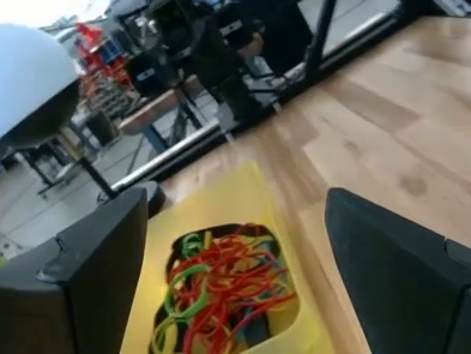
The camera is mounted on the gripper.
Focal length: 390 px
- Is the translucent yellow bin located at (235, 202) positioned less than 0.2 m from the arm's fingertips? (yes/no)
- no
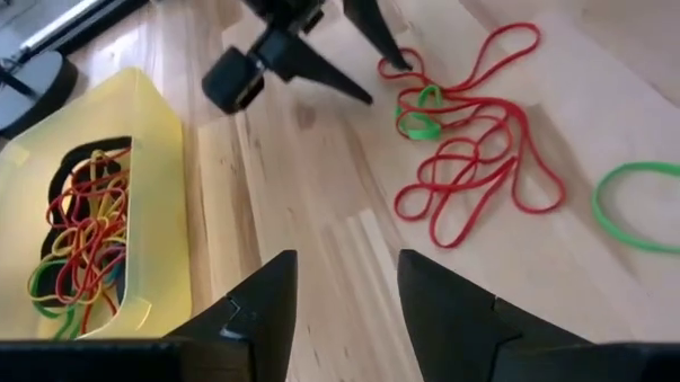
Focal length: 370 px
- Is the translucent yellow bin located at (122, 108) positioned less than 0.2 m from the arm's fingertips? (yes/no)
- no
